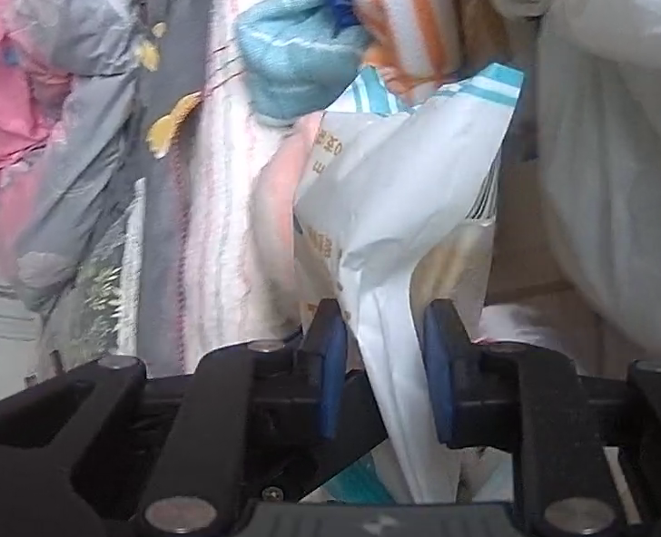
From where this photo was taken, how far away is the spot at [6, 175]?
approx. 128.1 cm
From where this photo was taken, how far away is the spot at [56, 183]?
approx. 101.7 cm
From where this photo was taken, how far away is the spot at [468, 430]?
approx. 9.5 cm
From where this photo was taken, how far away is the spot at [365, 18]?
approx. 27.5 cm
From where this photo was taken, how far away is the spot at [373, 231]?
approx. 14.0 cm
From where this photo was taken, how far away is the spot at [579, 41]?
approx. 11.7 cm
